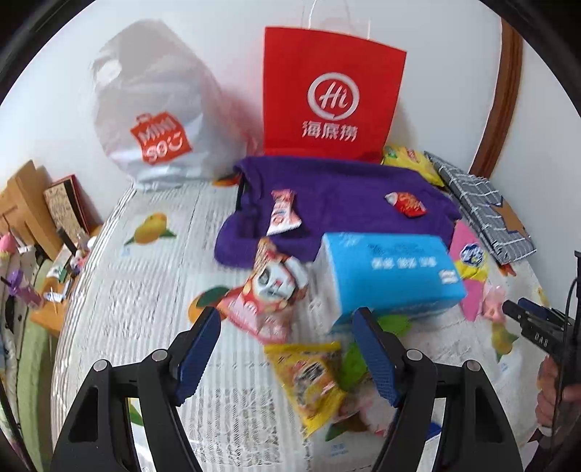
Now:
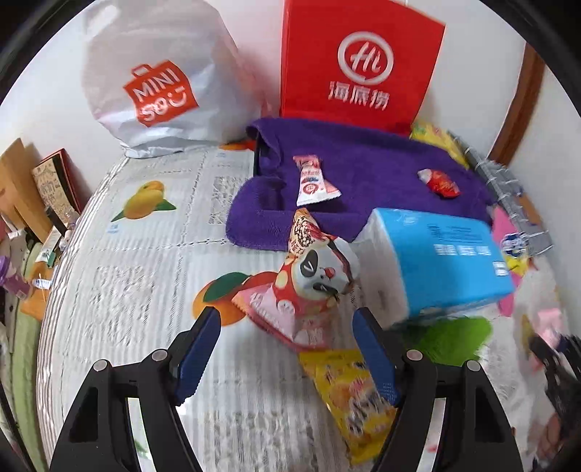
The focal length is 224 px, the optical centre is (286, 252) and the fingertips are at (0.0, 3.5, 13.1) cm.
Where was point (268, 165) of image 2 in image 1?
[248, 200]
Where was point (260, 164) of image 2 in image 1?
[241, 200]
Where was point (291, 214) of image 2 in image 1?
[257, 242]
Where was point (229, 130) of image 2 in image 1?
[219, 168]
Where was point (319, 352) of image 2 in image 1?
[278, 343]
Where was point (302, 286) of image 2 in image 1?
[259, 293]
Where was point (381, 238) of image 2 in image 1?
[327, 257]
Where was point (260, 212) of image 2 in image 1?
[239, 240]
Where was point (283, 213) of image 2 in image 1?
[254, 241]
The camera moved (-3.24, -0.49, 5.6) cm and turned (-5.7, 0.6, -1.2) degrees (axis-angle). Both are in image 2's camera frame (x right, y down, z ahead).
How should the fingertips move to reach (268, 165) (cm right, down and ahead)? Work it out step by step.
In image 1: (248, 200)
Lens distortion: small
Without the rotation = (248, 200) rotated by (5.7, -0.6, 1.2) degrees = (246, 175)
Disparity in x = 246 - 268 = -22 px
Pixels from centre = 246 - 286 = -40 px
Depth = (focal length * move right - pixels from centre * move ahead) / disparity = (224 * (-3.24) - (-40) * 5.6) / (-22) = (-725.76 - (-224)) / (-22) = -501.76 / (-22) = 22.8 cm
Right of the camera ~ -1.9 cm
Down from the camera ~ -9.5 cm
From the fingertips = (right, down, depth) - fingertips = (-1.9, -9.5, 22.8) - (0.0, 3.5, 13.1) = (-1.9, -13.0, 9.7) cm
Between the fingers? no
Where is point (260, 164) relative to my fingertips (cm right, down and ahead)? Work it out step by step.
In image 1: (241, 200)
Lens distortion: small
Without the rotation = (241, 200) rotated by (5.7, -0.6, 1.2) degrees = (239, 175)
Disparity in x = 239 - 260 = -21 px
Pixels from centre = 239 - 286 = -47 px
Depth = (focal length * move right - pixels from centre * move ahead) / disparity = (224 * (-3.24) - (-47) * 5.6) / (-21) = (-725.76 - (-263.2)) / (-21) = -462.56 / (-21) = 22.0 cm
Right of the camera ~ -2.8 cm
Down from the camera ~ -9.2 cm
From the fingertips = (right, down, depth) - fingertips = (-2.8, -9.2, 22.0) - (0.0, 3.5, 13.1) = (-2.8, -12.7, 8.9) cm
Between the fingers? no
